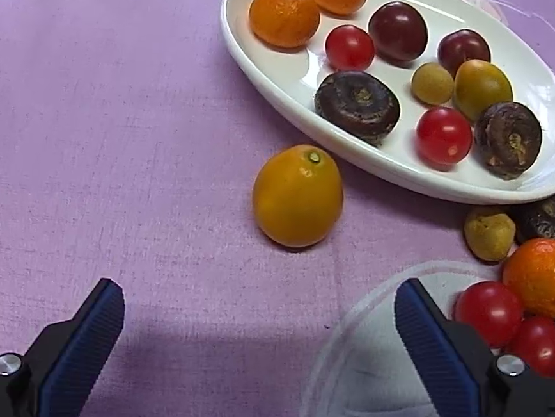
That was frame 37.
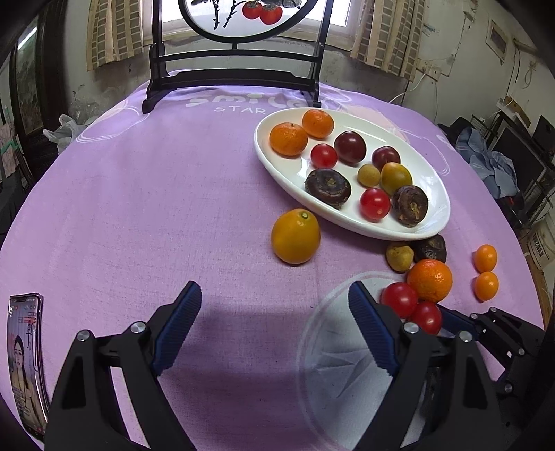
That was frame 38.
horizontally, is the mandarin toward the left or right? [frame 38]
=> right
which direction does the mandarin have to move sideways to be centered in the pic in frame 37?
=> left
